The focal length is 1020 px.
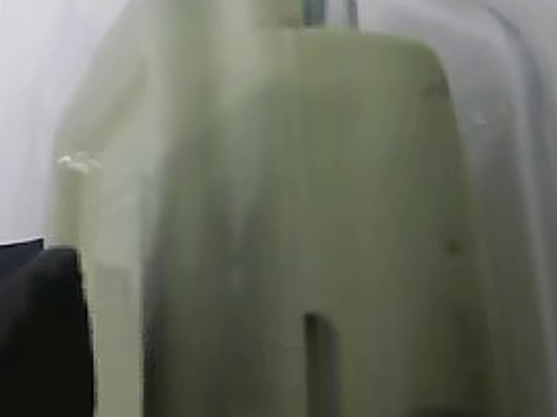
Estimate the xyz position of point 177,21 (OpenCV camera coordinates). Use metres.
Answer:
(-0.013, -0.024, 0.133)

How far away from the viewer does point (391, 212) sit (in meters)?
0.118

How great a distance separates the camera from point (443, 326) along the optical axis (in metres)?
0.117

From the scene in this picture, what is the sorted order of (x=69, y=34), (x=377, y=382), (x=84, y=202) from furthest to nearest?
(x=69, y=34) > (x=84, y=202) > (x=377, y=382)

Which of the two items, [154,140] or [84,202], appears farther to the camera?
[84,202]

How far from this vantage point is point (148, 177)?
13.8cm

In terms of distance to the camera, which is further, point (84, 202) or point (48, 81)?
point (48, 81)

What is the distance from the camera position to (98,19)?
45.8 centimetres

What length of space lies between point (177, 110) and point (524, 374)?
0.222 feet

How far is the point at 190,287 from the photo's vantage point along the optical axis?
4.83 inches

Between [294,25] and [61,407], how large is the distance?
0.164 ft

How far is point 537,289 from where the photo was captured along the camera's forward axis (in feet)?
0.509

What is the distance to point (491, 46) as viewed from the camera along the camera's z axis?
169 millimetres

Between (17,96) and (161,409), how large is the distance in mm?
548

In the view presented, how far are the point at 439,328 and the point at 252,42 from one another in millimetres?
40

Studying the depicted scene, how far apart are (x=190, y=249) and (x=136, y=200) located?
2.3cm

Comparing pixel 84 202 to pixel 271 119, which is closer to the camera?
pixel 271 119

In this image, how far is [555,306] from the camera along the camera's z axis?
0.151 m

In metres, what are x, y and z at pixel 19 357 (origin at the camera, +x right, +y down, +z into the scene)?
(-0.024, 0.014, 0.100)

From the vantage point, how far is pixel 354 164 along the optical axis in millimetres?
118

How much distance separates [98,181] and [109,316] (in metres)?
0.025

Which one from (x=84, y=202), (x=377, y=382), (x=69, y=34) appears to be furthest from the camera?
(x=69, y=34)

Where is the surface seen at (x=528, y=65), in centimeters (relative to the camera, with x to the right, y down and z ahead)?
(4.0, -2.3, 16.0)
